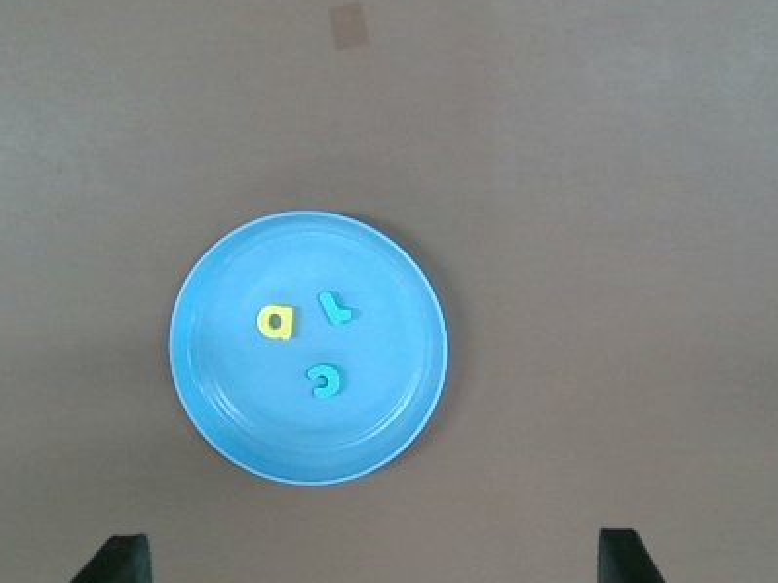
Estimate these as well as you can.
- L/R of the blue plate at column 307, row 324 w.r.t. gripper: Left
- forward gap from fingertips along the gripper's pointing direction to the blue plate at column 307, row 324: 15.4 in
